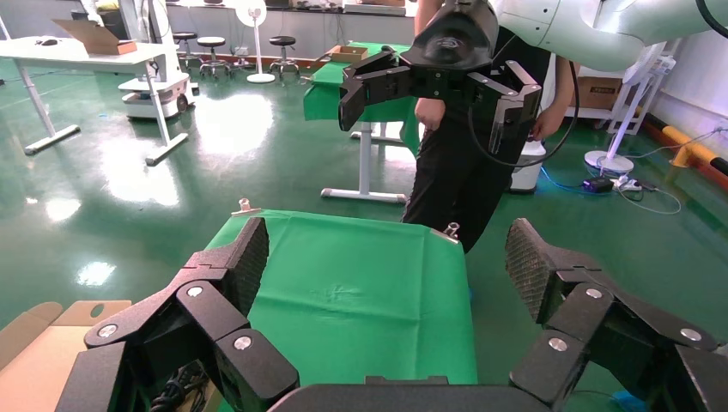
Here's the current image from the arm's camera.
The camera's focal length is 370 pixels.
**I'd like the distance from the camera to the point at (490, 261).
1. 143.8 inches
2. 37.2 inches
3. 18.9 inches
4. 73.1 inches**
4

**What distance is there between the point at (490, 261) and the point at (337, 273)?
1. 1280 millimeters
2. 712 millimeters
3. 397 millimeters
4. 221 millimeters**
1

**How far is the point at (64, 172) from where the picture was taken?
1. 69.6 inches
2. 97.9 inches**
2

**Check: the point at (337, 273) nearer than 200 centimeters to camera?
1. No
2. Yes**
2

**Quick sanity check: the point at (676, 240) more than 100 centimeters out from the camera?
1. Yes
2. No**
1

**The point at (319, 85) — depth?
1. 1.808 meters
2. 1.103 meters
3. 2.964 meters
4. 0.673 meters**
1

